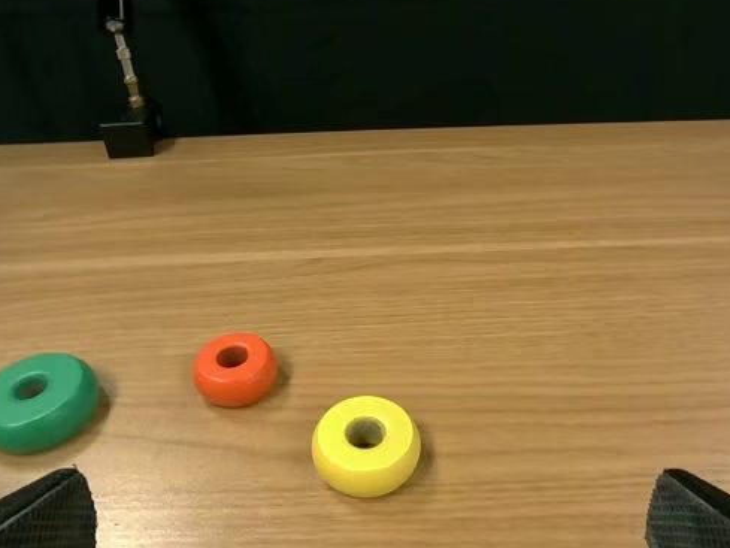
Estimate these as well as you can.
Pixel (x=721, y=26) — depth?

600 millimeters

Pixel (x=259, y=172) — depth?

532 millimeters

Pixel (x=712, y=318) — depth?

342 millimeters

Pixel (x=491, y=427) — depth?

282 millimeters

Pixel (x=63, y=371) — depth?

298 millimeters

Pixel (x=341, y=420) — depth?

265 millimeters

